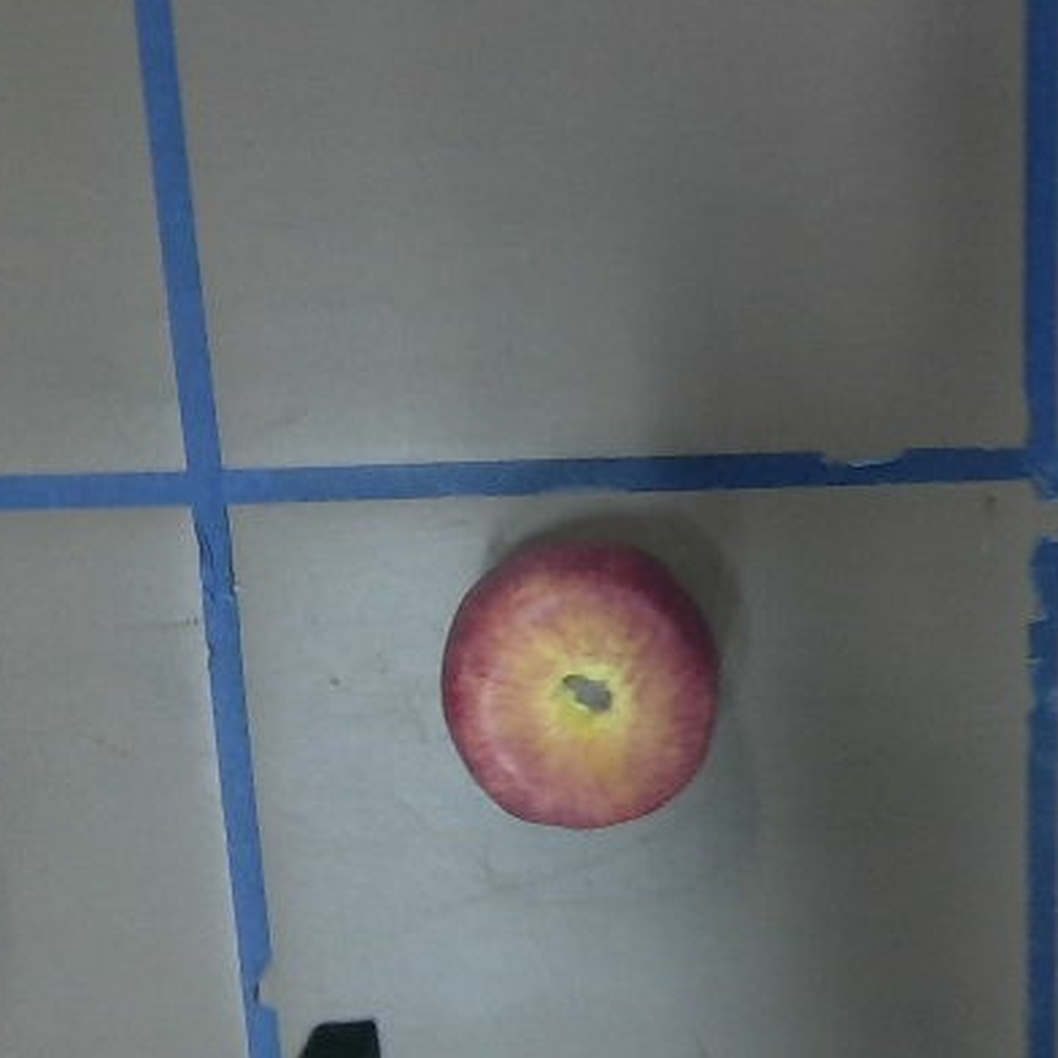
> Can you estimate how wide the red apple at pixel (x=578, y=654) actually is? Give it in meters. No need to be exact. Leave out the unit.
0.07
> How far into the scene is the red apple at pixel (x=578, y=654), counting from the camera? Give it in meters. No need to be exact. Leave out the unit.
0.31
